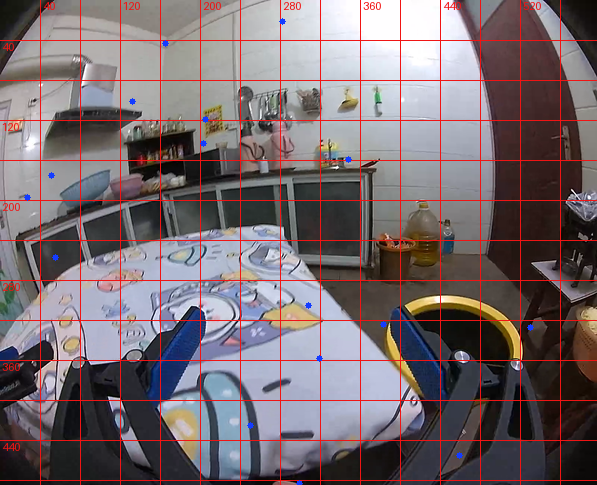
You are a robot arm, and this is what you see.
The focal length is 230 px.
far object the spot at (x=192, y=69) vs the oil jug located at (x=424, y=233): the spot at (x=192, y=69)
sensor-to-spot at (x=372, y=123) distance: 5.4 feet
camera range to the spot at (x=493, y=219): 4.9 feet
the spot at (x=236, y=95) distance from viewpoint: 6.1 feet
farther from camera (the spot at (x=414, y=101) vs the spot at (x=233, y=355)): the spot at (x=414, y=101)
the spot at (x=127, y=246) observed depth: 4.9 feet
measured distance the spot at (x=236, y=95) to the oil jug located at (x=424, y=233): 7.0 feet
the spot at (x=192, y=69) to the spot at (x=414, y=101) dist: 7.8 feet
